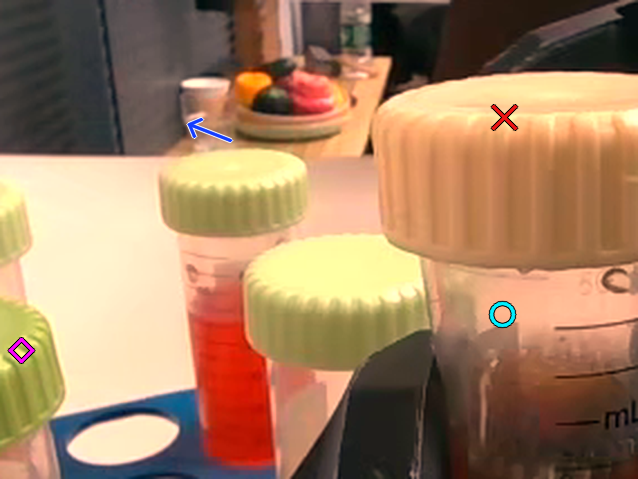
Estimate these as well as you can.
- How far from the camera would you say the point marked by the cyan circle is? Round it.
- 0.07 m
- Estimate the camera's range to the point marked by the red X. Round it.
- 0.07 m
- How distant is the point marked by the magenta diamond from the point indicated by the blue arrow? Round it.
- 1.31 m
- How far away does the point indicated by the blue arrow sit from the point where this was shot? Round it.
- 1.42 m
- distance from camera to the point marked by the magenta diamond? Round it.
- 0.14 m
